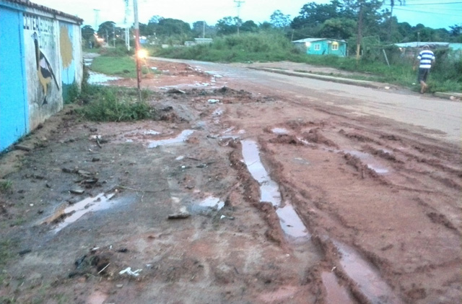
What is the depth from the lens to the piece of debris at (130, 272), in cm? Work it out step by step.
Edge pixels: (119, 271), (139, 274)
Actual span parallel to the image plane ≈ 19.0 cm
Span in the image = √((139 − 119)² + (274 − 271)²) = 20 px
Focal length ≈ 480 px
Depth = focal length × actual span ÷ span in the image = 480 × 19.0 ÷ 20 = 456.0 cm
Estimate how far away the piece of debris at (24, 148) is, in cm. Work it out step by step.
Edge pixels: (14, 145), (31, 149)
Actual span parallel to the image plane ≈ 32.0 cm
Span in the image = √((31 − 14)² + (149 − 145)²) = 17 px
Depth = focal length × actual span ÷ span in the image = 480 × 32.0 ÷ 17 = 903.5 cm
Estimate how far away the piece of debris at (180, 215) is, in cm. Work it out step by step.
Edge pixels: (167, 216), (190, 214)
Actual span parallel to the image plane ≈ 27.6 cm
Span in the image = √((190 − 167)² + (216 − 214)²) = 23 px
Depth = focal length × actual span ÷ span in the image = 480 × 27.6 ÷ 23 = 576.0 cm
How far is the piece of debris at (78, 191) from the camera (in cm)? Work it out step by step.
Edge pixels: (69, 191), (84, 191)
Actual span parallel to the image plane ≈ 21.2 cm
Span in the image = 84 − 69 = 15 px
Depth = focal length × actual span ÷ span in the image = 480 × 21.2 ÷ 15 = 678.4 cm
